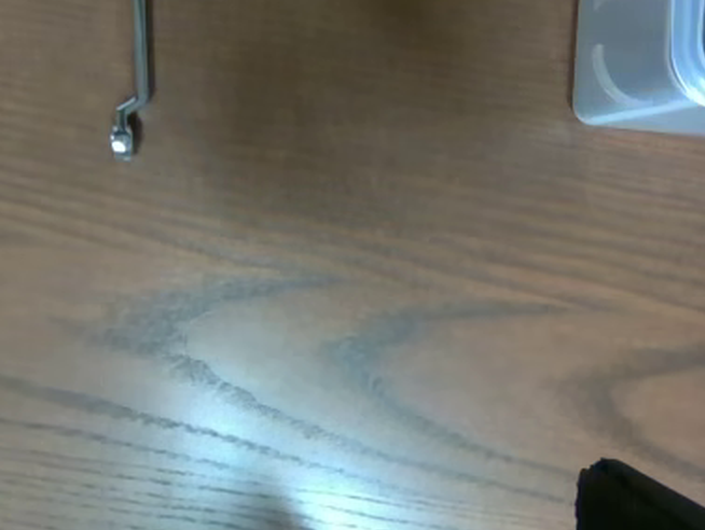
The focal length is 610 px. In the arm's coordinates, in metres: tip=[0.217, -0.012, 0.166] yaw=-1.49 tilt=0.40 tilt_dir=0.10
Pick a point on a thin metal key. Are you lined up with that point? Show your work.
Thin metal key: pixel (142, 43)
Where the gripper would land: (285, 330)
Gap right in the picture ≈ -0.064 m
Gap up in the picture ≈ 0.126 m
Picture right, in the arm's axes = (cos(yaw), sin(yaw)) = (cos(-1.49), sin(-1.49)) = (0.081, -0.997)
Picture up, in the arm's axes = (-sin(yaw), cos(yaw)) = (0.997, 0.081)
Move = gap right × picture right + gap up × picture up = -0.064 × (0.081, -0.997) + 0.126 × (0.997, 0.081) = (0.120, 0.074) m
New position = tip + move = (0.217, -0.012) + (0.120, 0.074) = (0.337, 0.062) m
Length of the move = √(0.120² + 0.074²) = 0.141 m
Lined up (within 0.02 m)? 0.141 ≥ 0.02, so no
